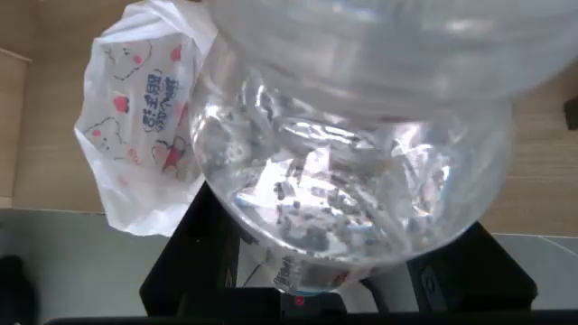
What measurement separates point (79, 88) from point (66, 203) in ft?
0.74

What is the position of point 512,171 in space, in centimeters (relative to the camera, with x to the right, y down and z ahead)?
(26.3, 1.1, 34.1)

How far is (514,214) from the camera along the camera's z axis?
337 millimetres

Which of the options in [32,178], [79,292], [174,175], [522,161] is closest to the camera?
[522,161]

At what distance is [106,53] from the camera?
43.4 cm

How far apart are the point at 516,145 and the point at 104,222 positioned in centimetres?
169.2

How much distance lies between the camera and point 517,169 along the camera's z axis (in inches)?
13.38

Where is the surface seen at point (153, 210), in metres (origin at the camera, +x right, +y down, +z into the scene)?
(-0.175, 0.063, 0.380)

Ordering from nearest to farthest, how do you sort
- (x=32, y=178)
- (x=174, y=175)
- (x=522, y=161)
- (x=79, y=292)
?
(x=522, y=161) < (x=174, y=175) < (x=32, y=178) < (x=79, y=292)

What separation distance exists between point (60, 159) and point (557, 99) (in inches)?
31.28

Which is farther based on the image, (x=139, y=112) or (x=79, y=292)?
(x=79, y=292)

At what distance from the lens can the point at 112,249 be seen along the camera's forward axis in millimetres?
1439

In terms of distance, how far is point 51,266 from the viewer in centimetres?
158.0

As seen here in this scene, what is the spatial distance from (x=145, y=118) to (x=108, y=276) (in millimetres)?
1301

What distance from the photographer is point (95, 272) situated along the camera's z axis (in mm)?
1465

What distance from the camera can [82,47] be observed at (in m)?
0.58

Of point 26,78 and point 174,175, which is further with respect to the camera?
point 26,78

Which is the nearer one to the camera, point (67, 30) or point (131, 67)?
point (131, 67)

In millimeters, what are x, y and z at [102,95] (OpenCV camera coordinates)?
(-277, -100, 435)

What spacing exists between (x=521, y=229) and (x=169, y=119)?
0.52 metres

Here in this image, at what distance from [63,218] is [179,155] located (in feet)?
5.14

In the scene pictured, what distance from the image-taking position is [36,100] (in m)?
0.61

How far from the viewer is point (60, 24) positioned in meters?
0.61
